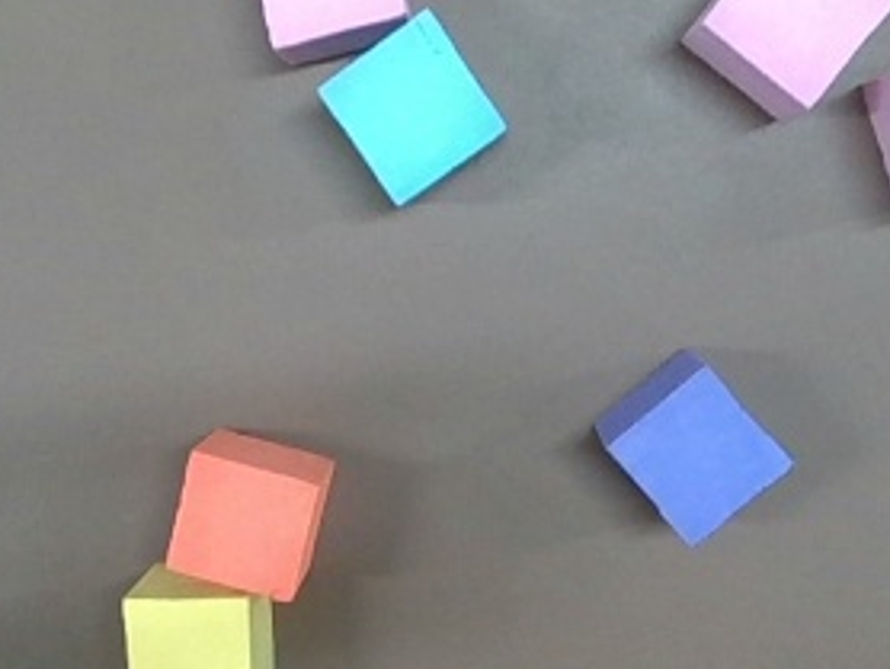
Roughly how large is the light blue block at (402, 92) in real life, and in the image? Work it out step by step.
Actual size: about 6.0 cm
Edge pixels: (372, 49), (455, 167)
Size in the image = sqrt((455 - 372)^2 + (167 - 49)^2) = 144 px
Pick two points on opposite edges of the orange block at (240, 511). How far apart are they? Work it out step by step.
Actual size: about 6.4 cm
Edge pixels: (183, 496), (316, 531)
Size in the image = sqrt((316 - 183)^2 + (531 - 496)^2) = 138 px
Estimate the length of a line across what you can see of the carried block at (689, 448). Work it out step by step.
Actual size: about 5.6 cm
Edge pixels: (643, 487), (741, 405)
Size in the image = sqrt((741 - 643)^2 + (487 - 405)^2) = 128 px
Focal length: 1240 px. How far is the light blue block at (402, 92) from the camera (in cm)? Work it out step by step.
Depth = focal length * actual size / size in the image = 1240 * 6.0 / 144 = 51.7 cm
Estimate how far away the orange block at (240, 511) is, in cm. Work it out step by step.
Depth = focal length * actual size / size in the image = 1240 * 6.4 / 138 = 57.5 cm
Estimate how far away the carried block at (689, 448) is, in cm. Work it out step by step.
Depth = focal length * actual size / size in the image = 1240 * 5.6 / 128 = 54.2 cm
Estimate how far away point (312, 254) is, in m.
0.605
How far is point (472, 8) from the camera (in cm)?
57.5
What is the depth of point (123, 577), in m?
0.648
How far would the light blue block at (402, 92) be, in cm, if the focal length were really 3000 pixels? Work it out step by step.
Depth = focal length * actual size / size in the image = 3000 * 6.0 / 144 = 125.0 cm
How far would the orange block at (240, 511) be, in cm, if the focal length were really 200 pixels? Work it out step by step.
Depth = focal length * actual size / size in the image = 200 * 6.4 / 138 = 9.3 cm
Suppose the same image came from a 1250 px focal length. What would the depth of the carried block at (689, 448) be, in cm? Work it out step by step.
Depth = focal length * actual size / size in the image = 1250 * 5.6 / 128 = 54.7 cm
